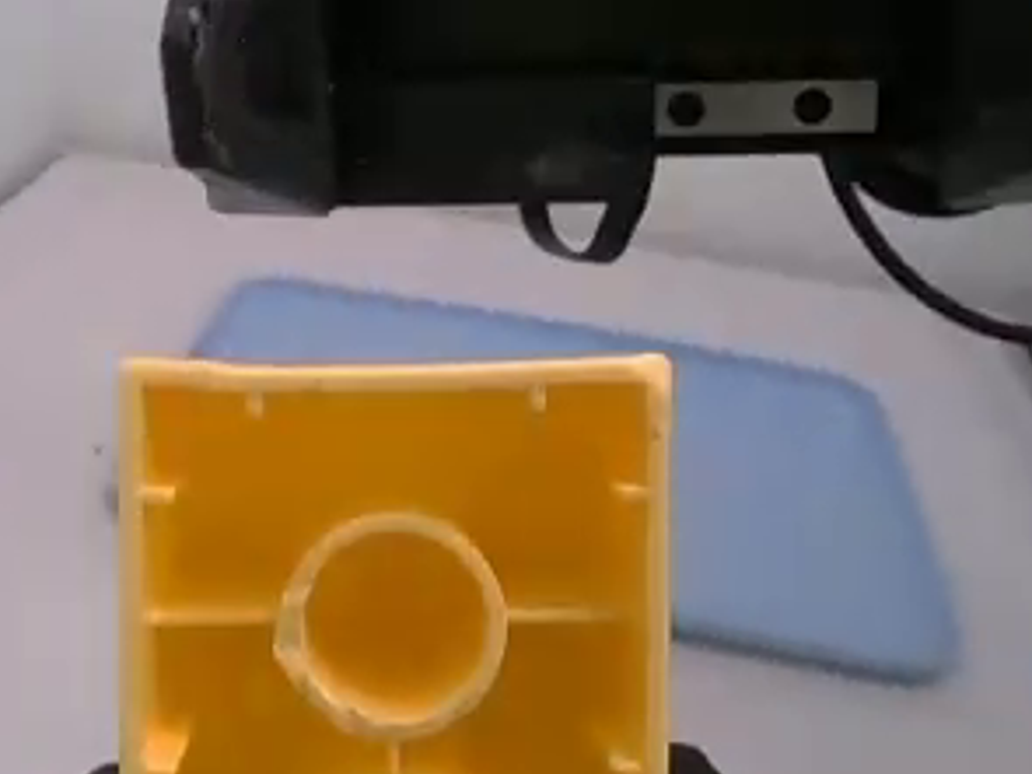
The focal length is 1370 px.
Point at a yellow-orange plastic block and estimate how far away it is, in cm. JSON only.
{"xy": [568, 691], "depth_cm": 8.2}
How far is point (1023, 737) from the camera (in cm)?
55.2
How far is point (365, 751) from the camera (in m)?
0.082
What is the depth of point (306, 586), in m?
0.080
